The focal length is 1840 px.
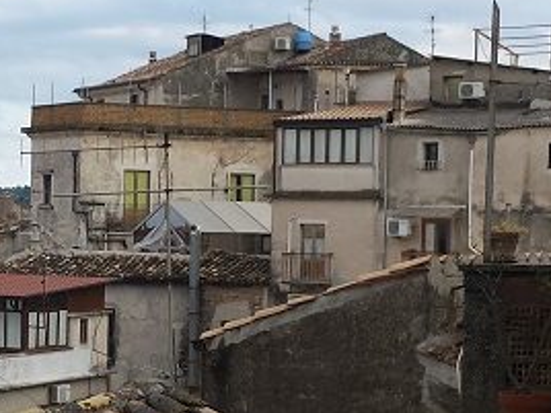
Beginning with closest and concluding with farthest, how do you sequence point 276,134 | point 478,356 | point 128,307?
point 478,356
point 128,307
point 276,134

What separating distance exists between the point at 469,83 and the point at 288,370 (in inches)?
1106

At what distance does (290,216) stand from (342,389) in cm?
2746

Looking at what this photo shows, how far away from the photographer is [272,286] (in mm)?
44686

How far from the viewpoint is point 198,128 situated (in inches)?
2436

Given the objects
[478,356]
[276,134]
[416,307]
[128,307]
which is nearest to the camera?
[478,356]

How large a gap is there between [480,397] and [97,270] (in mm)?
34439

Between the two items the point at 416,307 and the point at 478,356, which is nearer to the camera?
the point at 478,356

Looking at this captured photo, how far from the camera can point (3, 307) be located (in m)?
35.9

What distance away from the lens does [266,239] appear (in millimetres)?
51642

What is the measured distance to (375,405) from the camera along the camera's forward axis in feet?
69.6

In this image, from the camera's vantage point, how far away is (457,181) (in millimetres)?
46065

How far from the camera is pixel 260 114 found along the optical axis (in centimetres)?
6252

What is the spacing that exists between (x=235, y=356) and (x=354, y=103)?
108 ft

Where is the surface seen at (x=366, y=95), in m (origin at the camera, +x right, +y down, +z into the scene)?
(2.62, -3.23, 54.88)

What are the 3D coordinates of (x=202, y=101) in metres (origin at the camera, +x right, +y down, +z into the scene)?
(-2.54, -3.66, 64.79)

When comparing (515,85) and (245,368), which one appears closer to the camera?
(245,368)

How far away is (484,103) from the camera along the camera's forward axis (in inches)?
1874

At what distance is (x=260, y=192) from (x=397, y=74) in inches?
484

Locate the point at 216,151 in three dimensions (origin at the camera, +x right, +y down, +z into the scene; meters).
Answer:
(-1.96, -1.86, 62.18)

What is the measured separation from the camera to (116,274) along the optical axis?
4279cm

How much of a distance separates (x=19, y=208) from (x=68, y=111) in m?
4.78

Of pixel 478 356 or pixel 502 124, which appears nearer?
pixel 478 356
